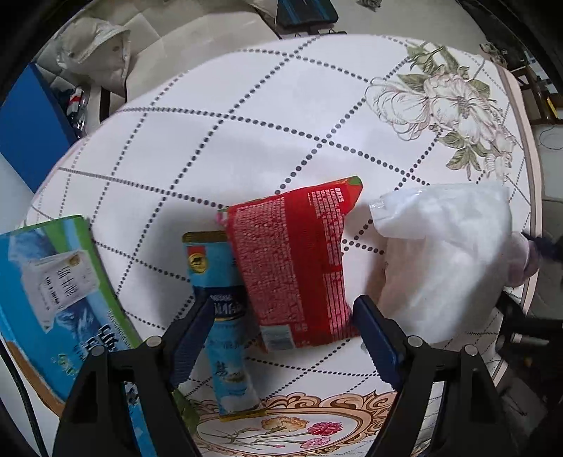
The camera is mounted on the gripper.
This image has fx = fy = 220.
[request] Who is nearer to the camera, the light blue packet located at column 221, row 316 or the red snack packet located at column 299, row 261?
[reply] Going with the red snack packet.
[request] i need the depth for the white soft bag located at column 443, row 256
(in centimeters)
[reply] Roughly 8.5 cm.
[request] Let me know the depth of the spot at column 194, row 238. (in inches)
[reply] 4.7 in.
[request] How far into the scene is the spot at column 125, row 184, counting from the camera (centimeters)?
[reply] About 12.6 cm.
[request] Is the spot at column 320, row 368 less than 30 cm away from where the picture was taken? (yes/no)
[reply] Yes
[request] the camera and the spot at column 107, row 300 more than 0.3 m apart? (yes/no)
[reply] No
